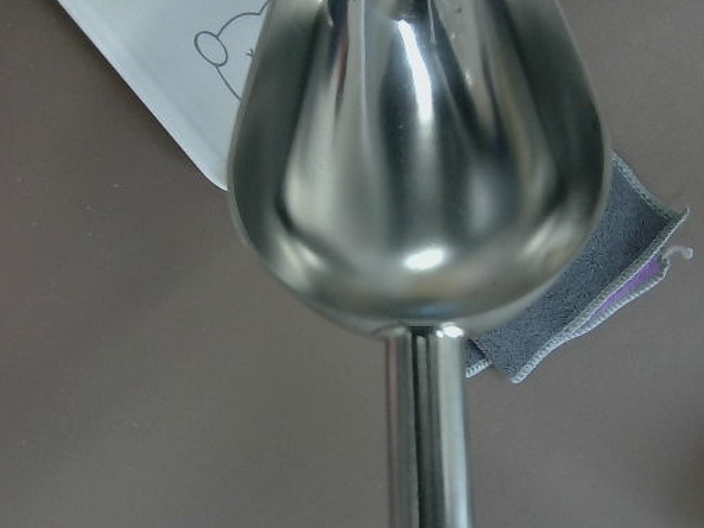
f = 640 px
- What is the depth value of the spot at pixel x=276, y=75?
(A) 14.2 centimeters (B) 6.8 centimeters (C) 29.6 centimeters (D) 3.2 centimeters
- A
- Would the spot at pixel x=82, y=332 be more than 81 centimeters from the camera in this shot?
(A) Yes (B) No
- B
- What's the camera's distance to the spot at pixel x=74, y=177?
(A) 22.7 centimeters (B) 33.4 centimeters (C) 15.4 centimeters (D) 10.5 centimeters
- B
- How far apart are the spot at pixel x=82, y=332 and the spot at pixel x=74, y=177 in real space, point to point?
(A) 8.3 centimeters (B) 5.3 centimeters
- A
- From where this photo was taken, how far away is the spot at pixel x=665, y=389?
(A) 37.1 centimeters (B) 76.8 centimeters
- A
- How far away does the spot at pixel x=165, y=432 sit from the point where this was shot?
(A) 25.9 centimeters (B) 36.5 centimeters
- B
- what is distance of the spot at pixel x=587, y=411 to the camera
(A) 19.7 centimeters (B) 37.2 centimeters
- B
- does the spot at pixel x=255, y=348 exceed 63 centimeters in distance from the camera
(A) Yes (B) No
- B
